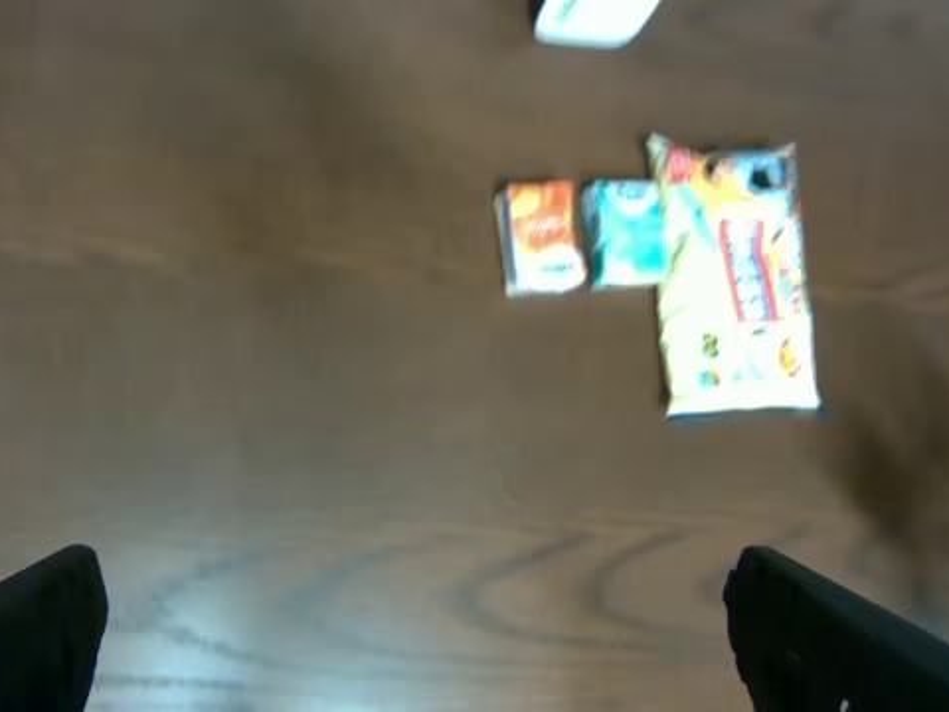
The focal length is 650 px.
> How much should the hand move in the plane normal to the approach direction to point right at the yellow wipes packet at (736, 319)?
right 23.5 centimeters and down 10.7 centimeters
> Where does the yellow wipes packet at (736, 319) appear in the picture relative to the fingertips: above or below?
above
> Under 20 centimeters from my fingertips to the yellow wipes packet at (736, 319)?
nope
